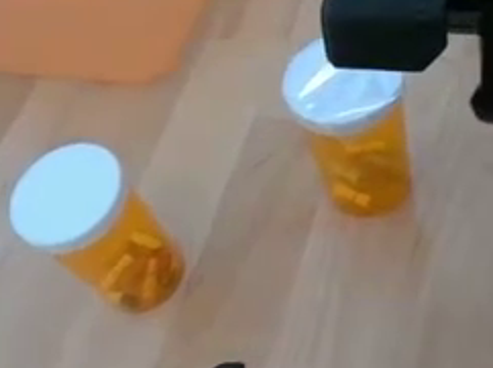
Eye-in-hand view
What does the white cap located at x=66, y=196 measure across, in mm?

Probably around 44mm.

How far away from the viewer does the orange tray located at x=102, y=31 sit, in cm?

The depth is 32.1cm.

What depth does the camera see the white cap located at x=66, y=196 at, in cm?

Around 23.8cm.

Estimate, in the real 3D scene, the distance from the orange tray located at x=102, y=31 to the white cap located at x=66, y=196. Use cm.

I get 12.4cm.

